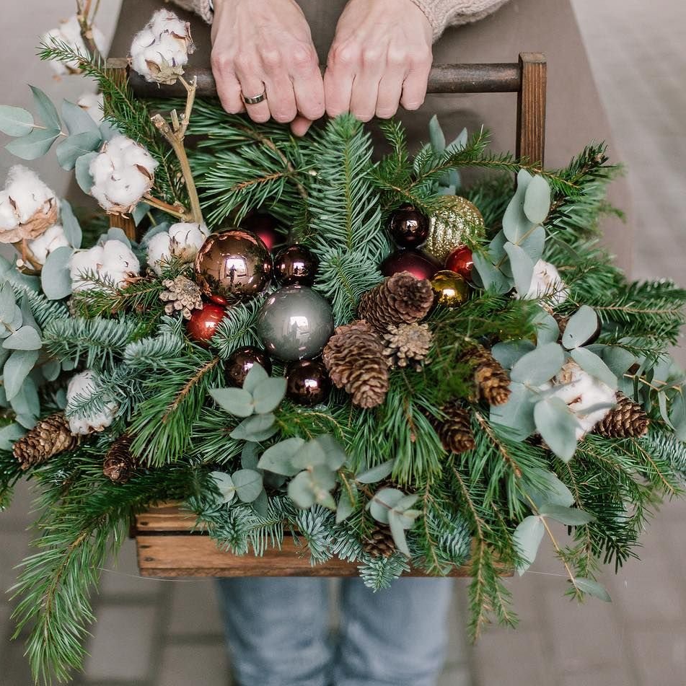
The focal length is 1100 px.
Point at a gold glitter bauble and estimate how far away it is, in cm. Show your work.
Position in the image: (452, 226)
Edges: (430, 255), (472, 203)
Apparent size = sqrt((472 - 430)**2 + (255 - 203)**2) = 67 px
Real size ~ 5.5 cm
Depth = focal length * real size / apparent size = 1100 * 5.5 / 67 = 90.3 cm
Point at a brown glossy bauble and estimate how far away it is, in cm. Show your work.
Position in the image: (232, 266)
Edges: (197, 283), (267, 250)
Apparent size = sqrt((267 - 197)**2 + (283 - 250)**2) = 77 px
Real size ~ 6.1 cm
Depth = focal length * real size / apparent size = 1100 * 6.1 / 77 = 87.1 cm
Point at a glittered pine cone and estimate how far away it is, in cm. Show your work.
Position in the image: (358, 363)
Edges: (343, 326), (374, 406)
Apparent size = sqrt((374 - 343)**2 + (406 - 326)**2) = 86 px
Real size ~ 6.4 cm
Depth = focal length * real size / apparent size = 1100 * 6.4 / 86 = 81.9 cm
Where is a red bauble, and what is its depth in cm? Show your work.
Position in the image: (409, 265)
Edges: (383, 262), (436, 267)
Apparent size = sqrt((436 - 383)**2 + (267 - 262)**2) = 53 px
Real size ~ 4.3 cm
Depth = focal length * real size / apparent size = 1100 * 4.3 / 53 = 89.2 cm
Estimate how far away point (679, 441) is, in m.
0.871
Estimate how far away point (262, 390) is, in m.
0.794
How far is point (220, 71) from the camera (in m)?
0.917
